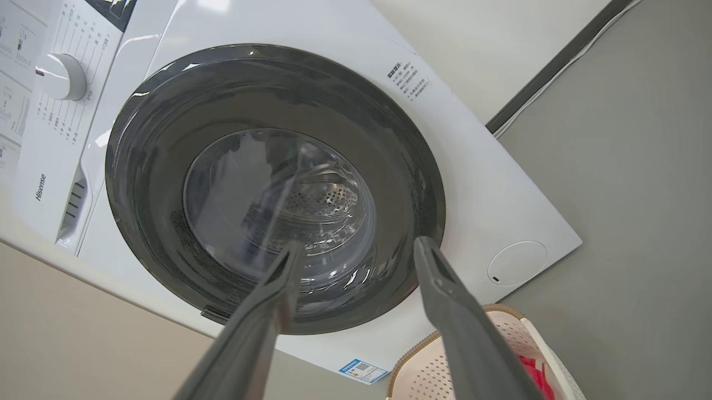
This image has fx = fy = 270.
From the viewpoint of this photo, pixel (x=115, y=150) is 31 centimeters away.
